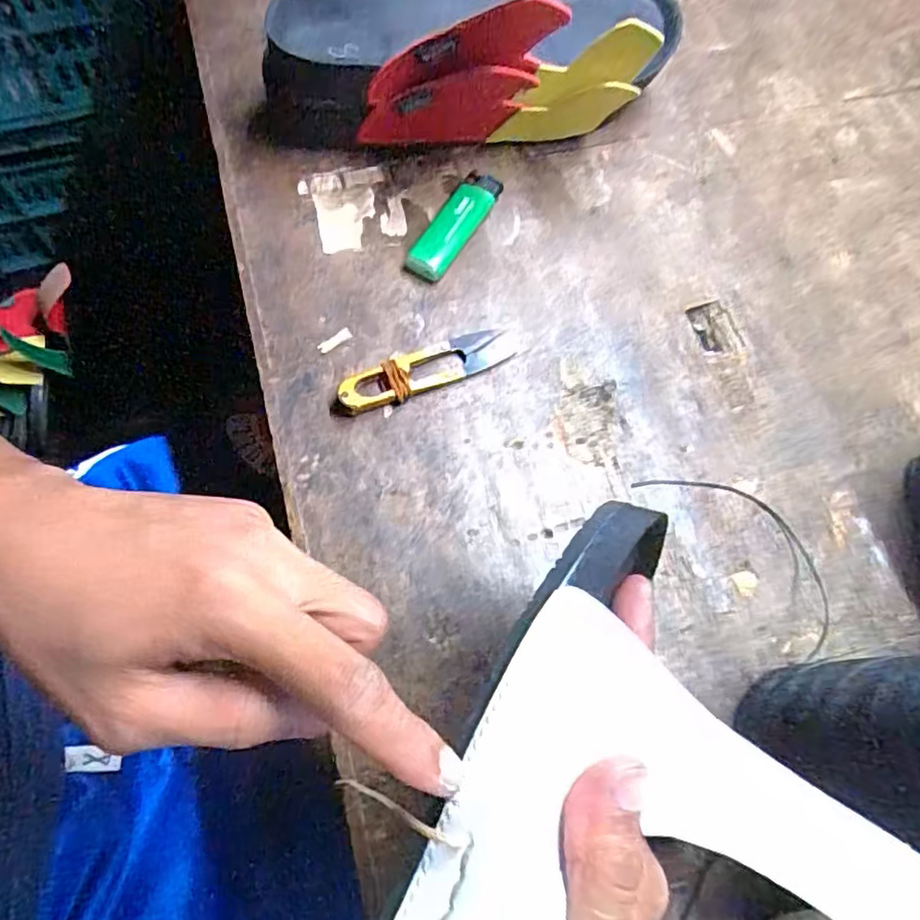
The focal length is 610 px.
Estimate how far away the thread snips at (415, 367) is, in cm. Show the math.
Edges: (333, 404), (515, 337)
Real size ≈ 10.5 cm
Size in the image = √((515 − 333)² + (404 − 337)²) = 194 px
Distance from the camera = focal length × real size / size in the image = 610 × 10.5 / 194 = 33.0 cm
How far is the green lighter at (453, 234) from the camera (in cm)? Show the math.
Edges: (491, 176), (416, 277)
Real size ≈ 7.5 cm
Size in the image = √((491 − 416)² + (277 − 176)²) = 126 px
Distance from the camera = focal length × real size / size in the image = 610 × 7.5 / 126 = 36.3 cm
